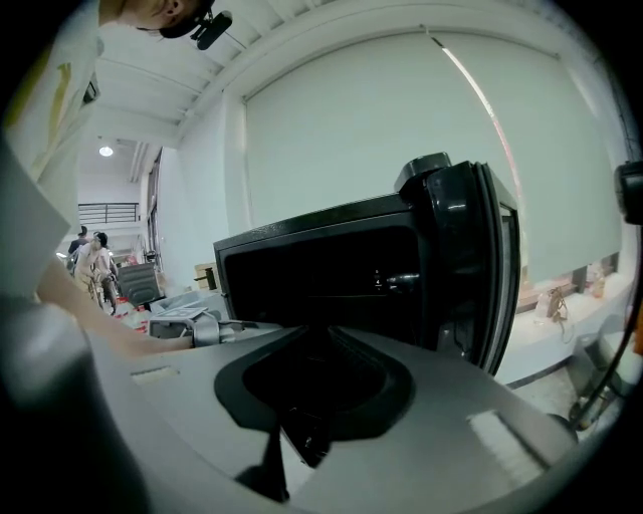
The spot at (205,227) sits 103.9 centimetres from the camera.
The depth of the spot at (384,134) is 62.9 centimetres.
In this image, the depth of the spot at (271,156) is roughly 92.4 centimetres.
